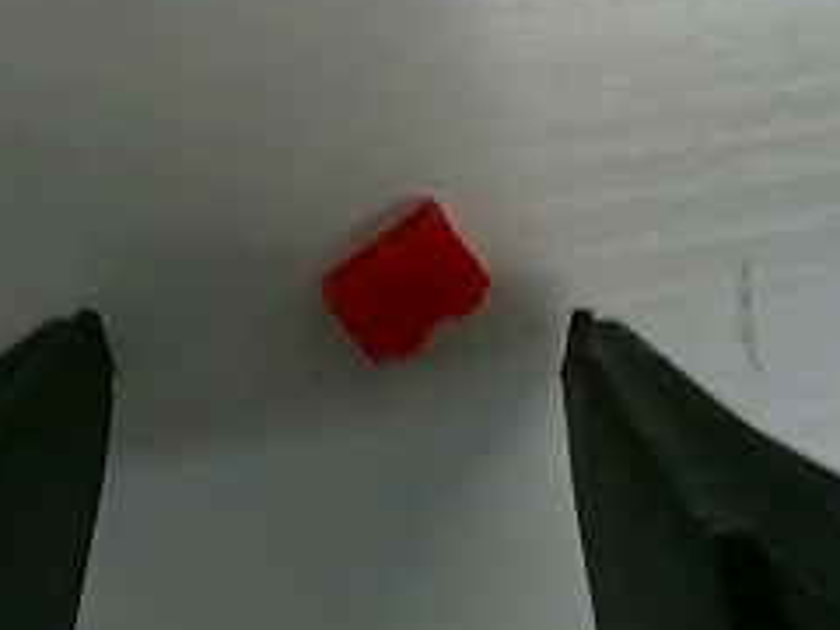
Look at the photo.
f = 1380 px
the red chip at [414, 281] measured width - 1.6 cm
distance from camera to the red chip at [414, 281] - 14.9 cm
